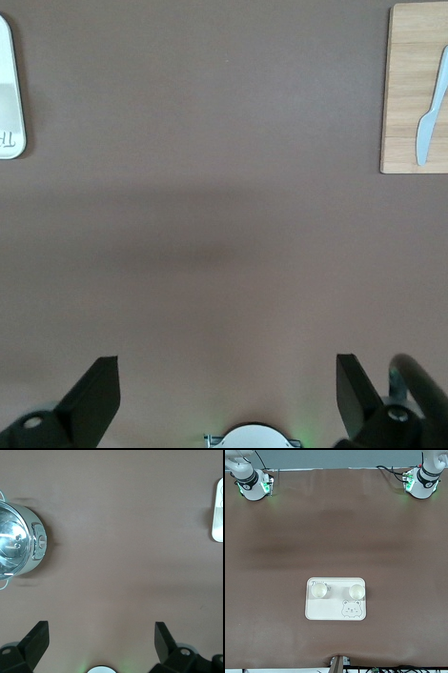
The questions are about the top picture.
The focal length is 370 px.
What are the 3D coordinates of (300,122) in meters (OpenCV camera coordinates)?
(0.119, -0.157, 0.564)

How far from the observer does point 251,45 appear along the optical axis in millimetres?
547

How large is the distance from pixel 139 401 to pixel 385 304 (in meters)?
0.50

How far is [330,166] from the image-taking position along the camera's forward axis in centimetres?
57.4

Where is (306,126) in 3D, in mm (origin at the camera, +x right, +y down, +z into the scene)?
(128, -152, 565)

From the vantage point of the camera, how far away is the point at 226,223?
2.022 feet

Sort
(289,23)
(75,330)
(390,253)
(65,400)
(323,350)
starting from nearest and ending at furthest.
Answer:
(65,400) → (289,23) → (390,253) → (323,350) → (75,330)

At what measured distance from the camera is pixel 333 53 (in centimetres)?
53.6

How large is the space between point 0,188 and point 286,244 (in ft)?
1.61

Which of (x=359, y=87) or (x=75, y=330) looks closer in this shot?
(x=359, y=87)

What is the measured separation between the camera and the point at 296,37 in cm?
53.7

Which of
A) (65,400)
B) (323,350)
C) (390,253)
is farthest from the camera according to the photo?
(323,350)

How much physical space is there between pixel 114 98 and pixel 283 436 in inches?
26.75

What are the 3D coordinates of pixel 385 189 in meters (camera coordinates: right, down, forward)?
(0.259, -0.056, 0.572)

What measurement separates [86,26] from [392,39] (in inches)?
17.93

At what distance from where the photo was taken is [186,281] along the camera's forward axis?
0.65m

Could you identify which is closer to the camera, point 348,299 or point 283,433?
point 348,299

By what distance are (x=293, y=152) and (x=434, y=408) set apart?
0.51 meters

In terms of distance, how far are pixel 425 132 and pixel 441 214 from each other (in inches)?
5.42

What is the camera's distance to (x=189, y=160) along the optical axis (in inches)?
23.58

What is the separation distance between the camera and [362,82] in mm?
540

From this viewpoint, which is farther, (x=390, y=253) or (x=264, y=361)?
(x=264, y=361)

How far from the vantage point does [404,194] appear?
57.0cm
